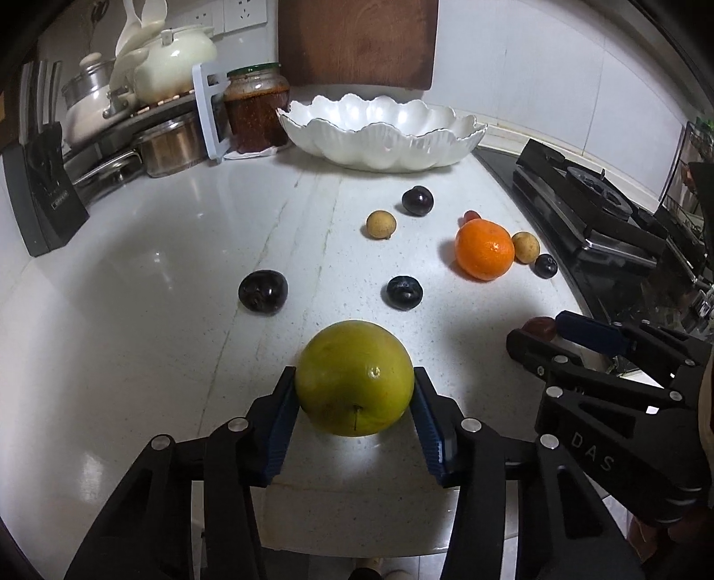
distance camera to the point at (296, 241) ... 21.0 centimeters
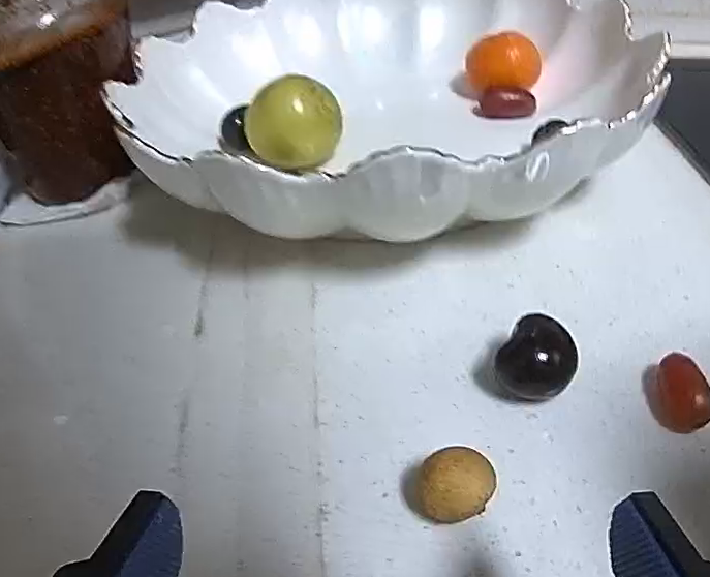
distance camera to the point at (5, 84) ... 29.0 centimeters
